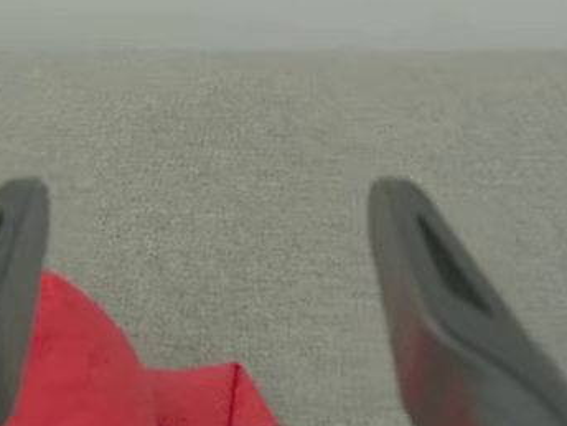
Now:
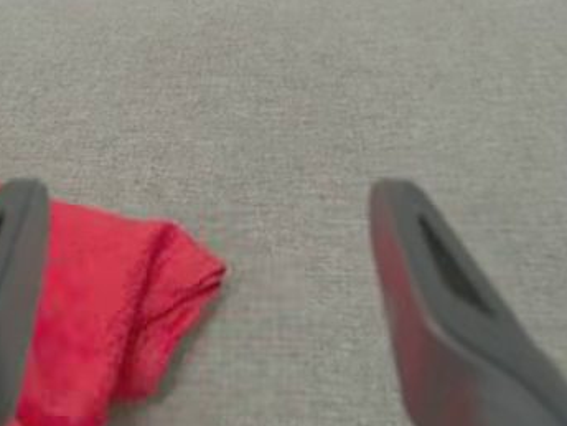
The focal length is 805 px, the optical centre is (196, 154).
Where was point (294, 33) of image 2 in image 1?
[294, 109]
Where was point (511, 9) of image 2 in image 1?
[503, 92]
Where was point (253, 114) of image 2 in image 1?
[253, 189]
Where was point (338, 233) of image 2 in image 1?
[334, 312]
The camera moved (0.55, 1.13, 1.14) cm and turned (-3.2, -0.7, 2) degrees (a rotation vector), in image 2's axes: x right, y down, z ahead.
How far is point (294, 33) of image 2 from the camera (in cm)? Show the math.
In image 1: (294, 109)
Lens distortion: small
Without the rotation = (294, 109) rotated by (3.2, 0.7, -2) degrees = (302, 60)
Disparity in y = 60 - 33 = 27 px
Pixels from centre = 60 - 154 = -94 px
Depth = (focal length · move down - pixels from centre · move ahead) / disparity = (805 · 1.13 - (-94) · 1.14) / 27 = (909.65 - (-107.16)) / 27 = 1016.81 / 27 = 37.7 cm
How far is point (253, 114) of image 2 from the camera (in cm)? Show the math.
In image 1: (253, 189)
Lens distortion: small
Without the rotation = (253, 189) rotated by (3.2, 0.7, -2) degrees = (263, 142)
Disparity in y = 142 - 114 = 28 px
Pixels from centre = 142 - 154 = -12 px
Depth = (focal length · move down - pixels from centre · move ahead) / disparity = (805 · 1.13 - (-12) · 1.14) / 28 = (909.65 - (-13.68)) / 28 = 923.33 / 28 = 33.0 cm
